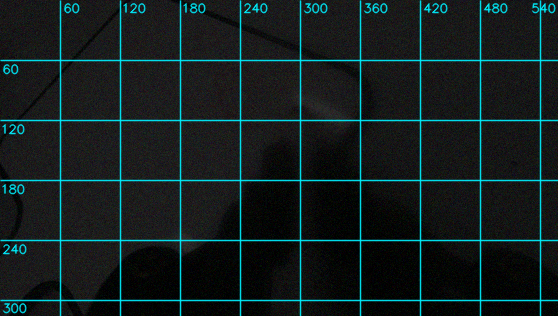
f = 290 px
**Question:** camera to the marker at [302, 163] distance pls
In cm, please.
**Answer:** 9.8 centimetres

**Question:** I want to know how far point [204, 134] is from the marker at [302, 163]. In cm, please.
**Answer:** 6.4 centimetres

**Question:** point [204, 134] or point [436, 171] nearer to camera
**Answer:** point [436, 171]

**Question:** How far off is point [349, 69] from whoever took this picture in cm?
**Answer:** 13.0 centimetres

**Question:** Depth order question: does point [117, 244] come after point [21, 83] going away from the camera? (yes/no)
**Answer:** no

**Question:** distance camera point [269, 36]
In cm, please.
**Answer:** 15.3 centimetres

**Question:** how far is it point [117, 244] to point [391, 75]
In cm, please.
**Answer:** 14.7 centimetres

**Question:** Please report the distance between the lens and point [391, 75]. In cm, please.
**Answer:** 12.6 centimetres

